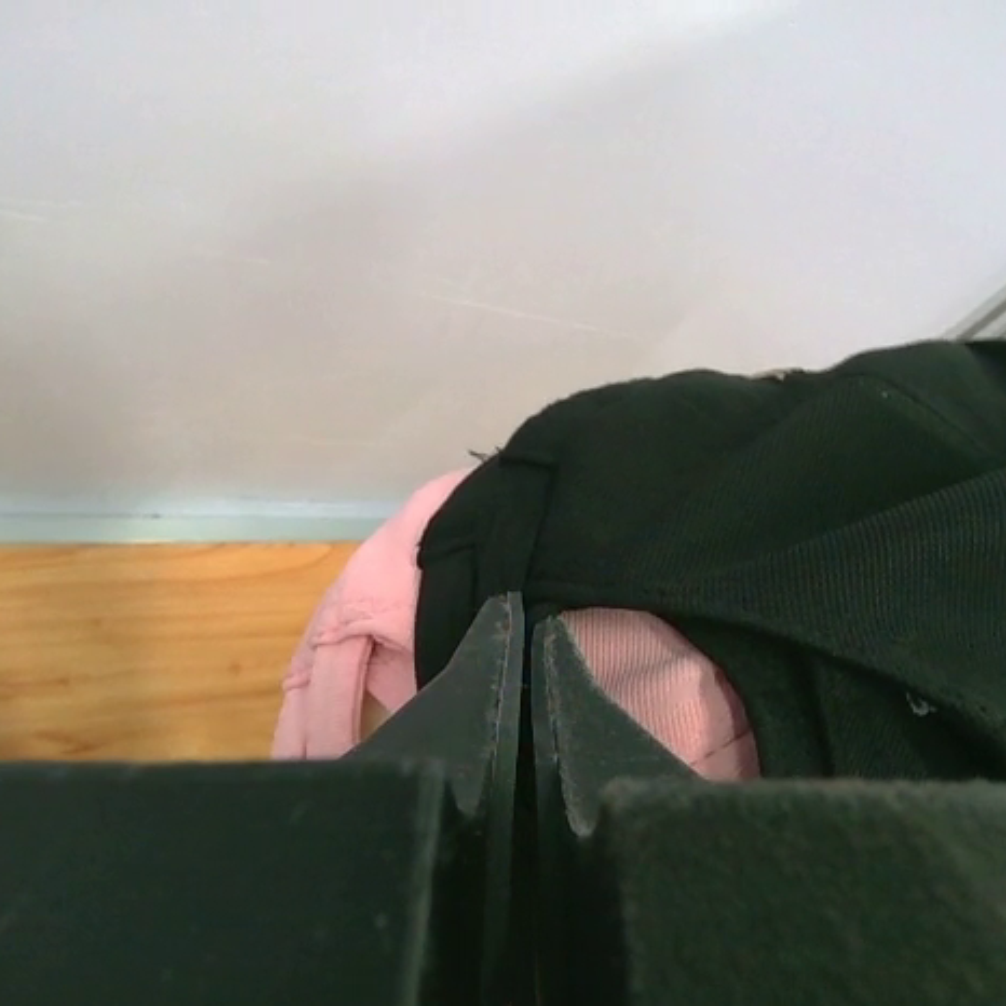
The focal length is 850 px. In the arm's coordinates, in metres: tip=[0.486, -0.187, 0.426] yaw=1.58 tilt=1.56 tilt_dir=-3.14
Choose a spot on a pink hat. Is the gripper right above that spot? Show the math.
Pink hat: pixel (355, 648)
Where the gripper would land: (101, 996)
Gap right in the picture ~ -0.016 m (measured in the arm's xy plane; from this camera angle, the point appears right of the landing spot)
Gap up in the picture ~ 0.013 m
Picture right, in the arm's axes = (cos(yaw), sin(yaw)) = (cos(1.58), sin(1.58)) = (-0.009, 1.000)
Picture up, in the arm's axes = (-sin(yaw), cos(yaw)) = (-1.000, -0.009)
Move = gap right * picture right + gap up * picture up = -0.016 * (-0.009, 1.000) + 0.013 * (-1.000, -0.009) = (-0.013, -0.016) m
New position = tip + move = (0.486, -0.187) + (-0.013, -0.016) = (0.473, -0.203) m
Distance to move = sqrt((-0.013)**2 + (-0.016)**2) = 0.021 m
Lined up (within 0.02 m)? 0.021 >= 0.02, so no
